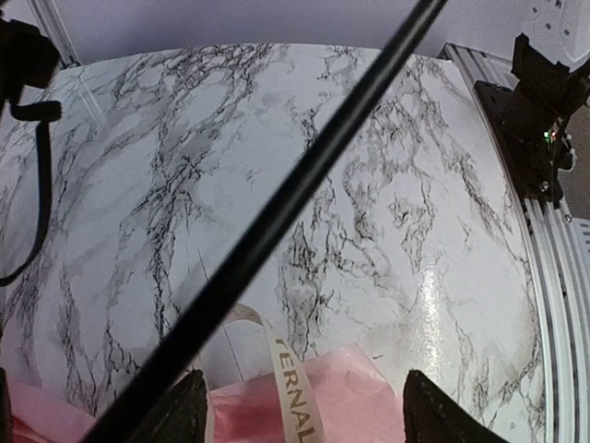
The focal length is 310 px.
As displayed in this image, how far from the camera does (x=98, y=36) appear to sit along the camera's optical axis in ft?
1.418

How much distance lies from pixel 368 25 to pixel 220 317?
47.2 centimetres

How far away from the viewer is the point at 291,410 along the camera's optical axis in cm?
12.2

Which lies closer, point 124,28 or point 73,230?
point 73,230

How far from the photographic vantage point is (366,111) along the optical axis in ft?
1.054

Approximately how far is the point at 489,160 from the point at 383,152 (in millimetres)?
124

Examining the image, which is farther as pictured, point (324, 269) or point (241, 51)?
point (241, 51)

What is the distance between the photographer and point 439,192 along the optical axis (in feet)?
0.885

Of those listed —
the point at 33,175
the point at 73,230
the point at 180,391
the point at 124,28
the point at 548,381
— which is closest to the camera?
the point at 180,391

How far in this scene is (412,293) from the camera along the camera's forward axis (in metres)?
0.224

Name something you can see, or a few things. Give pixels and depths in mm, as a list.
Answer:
- marble table (369, 185): 273 mm
- ribbon (291, 406): 124 mm

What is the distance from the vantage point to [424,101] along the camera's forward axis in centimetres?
33.5

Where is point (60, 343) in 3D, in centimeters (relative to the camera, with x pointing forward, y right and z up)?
(19.8, -20.5, -9.9)

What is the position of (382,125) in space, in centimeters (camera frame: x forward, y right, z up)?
(31.2, 8.7, 10.9)

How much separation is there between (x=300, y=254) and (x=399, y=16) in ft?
1.382

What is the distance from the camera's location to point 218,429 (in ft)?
0.457

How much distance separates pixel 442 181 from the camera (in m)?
0.276

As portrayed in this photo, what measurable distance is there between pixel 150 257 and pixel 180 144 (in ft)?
0.416
